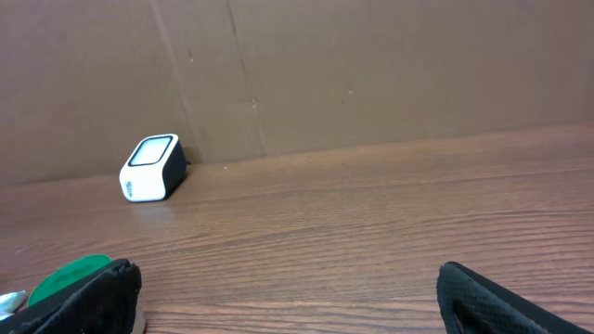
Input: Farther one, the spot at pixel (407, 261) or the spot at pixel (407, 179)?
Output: the spot at pixel (407, 179)
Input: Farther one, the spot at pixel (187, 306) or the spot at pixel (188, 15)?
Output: the spot at pixel (188, 15)
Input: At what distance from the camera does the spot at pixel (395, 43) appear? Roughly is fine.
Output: around 530 millimeters
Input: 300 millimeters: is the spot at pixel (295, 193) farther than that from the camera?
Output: yes
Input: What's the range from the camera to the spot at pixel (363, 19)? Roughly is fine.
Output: around 520 millimeters
